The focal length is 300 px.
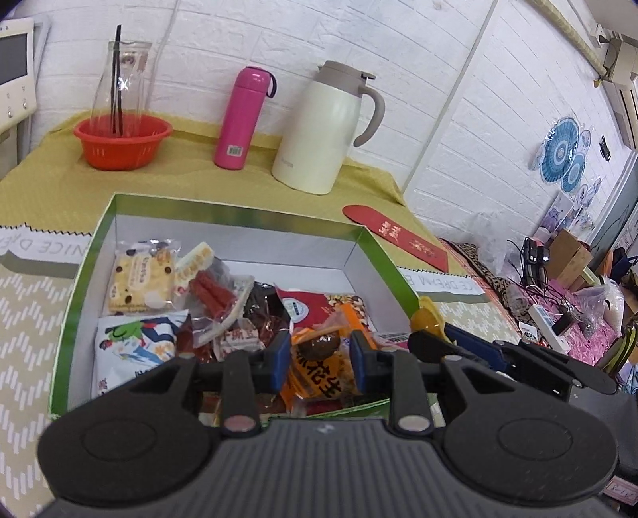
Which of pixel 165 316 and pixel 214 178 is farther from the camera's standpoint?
pixel 214 178

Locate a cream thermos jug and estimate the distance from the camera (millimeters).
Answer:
(323, 132), 502 millimeters

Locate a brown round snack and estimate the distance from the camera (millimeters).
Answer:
[319,346], 183 millimeters

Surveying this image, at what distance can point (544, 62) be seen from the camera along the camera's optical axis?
59.8 cm

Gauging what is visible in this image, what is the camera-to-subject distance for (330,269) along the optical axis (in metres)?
0.371

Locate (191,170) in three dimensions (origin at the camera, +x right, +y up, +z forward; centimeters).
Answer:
(-23.9, 16.6, 46.1)

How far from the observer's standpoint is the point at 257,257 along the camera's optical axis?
1.045 ft

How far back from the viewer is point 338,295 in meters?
0.315

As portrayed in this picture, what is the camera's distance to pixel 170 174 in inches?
16.61

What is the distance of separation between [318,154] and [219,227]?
1.017 ft

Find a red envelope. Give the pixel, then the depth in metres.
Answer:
[394,235], 0.543 metres

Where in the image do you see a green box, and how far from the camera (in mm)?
(235, 212), 276 mm

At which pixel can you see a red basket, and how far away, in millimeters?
[121, 139], 323 millimeters

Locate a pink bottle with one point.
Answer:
(243, 119)

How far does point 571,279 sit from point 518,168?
0.805 meters

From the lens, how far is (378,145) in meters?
0.678

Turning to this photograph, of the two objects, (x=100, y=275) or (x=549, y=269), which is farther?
(x=549, y=269)

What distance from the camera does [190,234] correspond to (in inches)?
10.63

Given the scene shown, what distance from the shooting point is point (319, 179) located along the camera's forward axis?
0.556 m

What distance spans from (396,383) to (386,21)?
2.267 feet

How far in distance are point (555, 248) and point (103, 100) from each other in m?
1.746

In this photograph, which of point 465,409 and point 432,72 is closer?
point 465,409

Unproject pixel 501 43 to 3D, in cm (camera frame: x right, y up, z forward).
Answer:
(48.0, 61.7, 54.1)
